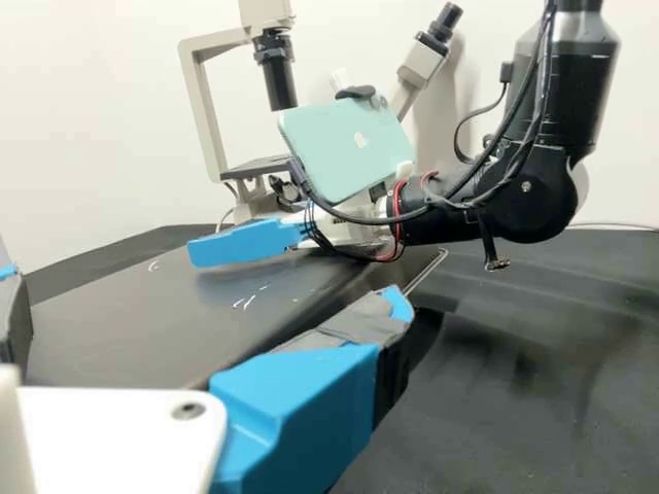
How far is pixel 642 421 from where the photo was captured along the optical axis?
0.30 metres

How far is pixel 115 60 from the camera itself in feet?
3.90

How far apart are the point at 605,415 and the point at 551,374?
0.05m

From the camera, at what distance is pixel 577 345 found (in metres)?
0.39

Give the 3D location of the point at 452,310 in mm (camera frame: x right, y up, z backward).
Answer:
(134, -66, -493)

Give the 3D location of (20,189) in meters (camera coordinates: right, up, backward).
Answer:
(-0.721, 0.138, -1.099)

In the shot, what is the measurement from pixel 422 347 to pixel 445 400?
81mm

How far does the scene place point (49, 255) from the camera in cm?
115.7

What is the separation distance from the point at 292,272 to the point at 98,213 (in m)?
1.04

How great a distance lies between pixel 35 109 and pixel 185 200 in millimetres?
392

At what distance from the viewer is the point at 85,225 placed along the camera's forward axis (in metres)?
1.21

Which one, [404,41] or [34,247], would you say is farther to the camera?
[34,247]

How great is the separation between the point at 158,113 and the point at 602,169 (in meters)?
1.00

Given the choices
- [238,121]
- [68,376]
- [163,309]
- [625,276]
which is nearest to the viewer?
[68,376]

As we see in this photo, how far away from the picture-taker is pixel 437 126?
2.467 feet

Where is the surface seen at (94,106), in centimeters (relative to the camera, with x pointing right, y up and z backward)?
(-59.7, 36.5, -119.7)

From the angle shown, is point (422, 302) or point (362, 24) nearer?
point (422, 302)

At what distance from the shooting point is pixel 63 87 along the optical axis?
114.6 centimetres

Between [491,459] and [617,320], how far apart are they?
209 millimetres

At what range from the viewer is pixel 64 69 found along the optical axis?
1.14 metres

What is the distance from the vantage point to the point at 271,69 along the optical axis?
66.4 centimetres

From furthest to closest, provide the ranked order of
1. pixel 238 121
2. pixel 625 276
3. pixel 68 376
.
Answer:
1. pixel 238 121
2. pixel 625 276
3. pixel 68 376

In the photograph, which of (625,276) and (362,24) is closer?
(625,276)
